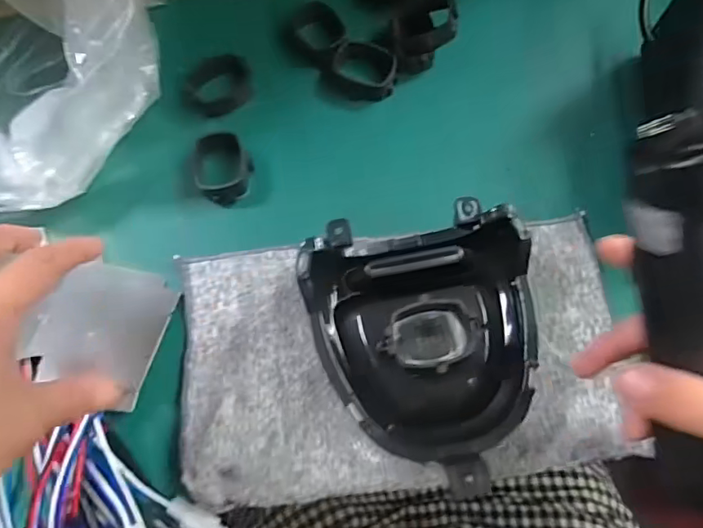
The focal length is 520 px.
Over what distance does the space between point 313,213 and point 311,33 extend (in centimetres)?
13.8

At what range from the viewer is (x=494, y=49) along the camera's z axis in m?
0.45

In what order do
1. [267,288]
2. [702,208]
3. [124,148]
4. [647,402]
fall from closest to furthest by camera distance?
[702,208] → [647,402] → [267,288] → [124,148]

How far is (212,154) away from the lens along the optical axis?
0.37 m

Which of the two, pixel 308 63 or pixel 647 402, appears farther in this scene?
pixel 308 63

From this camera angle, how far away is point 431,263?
30.3 cm

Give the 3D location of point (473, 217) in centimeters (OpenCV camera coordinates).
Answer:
(7.2, -2.7, 30.9)

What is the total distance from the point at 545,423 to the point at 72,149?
34.0cm

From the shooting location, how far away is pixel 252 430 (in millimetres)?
305

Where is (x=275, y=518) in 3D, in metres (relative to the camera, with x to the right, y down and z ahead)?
(-0.074, 0.246, 0.506)

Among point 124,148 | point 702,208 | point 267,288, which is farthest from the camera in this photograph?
point 124,148

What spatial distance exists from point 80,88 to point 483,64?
0.32 meters

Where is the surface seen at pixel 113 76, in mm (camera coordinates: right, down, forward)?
(-149, -117, 330)

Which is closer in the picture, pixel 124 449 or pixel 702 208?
pixel 702 208

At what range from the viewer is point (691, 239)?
170 millimetres

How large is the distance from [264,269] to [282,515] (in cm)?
29.0

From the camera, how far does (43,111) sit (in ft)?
1.02

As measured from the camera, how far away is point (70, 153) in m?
0.34

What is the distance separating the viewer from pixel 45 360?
12.23 inches

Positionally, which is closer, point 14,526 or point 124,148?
point 14,526

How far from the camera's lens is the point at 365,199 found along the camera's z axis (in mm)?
447

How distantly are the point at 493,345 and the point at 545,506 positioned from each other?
0.28 metres

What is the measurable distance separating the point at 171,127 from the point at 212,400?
0.658ft
